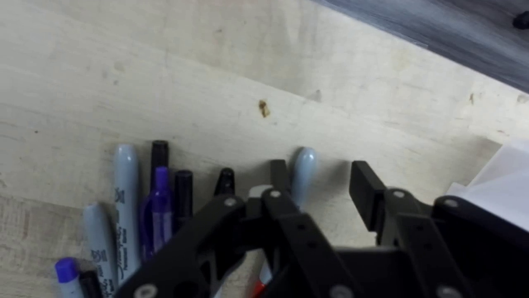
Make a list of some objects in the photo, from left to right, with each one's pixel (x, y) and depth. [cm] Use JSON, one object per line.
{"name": "gray marker", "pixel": [67, 274], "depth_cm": 16.2}
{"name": "gray marker", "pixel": [96, 223], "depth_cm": 15.4}
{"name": "gray marker", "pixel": [126, 162], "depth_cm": 14.7}
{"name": "purple marker", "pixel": [146, 227], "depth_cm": 15.0}
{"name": "purple marker", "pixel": [160, 198], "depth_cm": 14.4}
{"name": "black marker", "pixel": [160, 148], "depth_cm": 14.9}
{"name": "black marker", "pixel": [182, 204], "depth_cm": 15.2}
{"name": "black marker", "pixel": [225, 184], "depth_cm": 15.7}
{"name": "gray marker", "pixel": [305, 166], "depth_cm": 16.8}

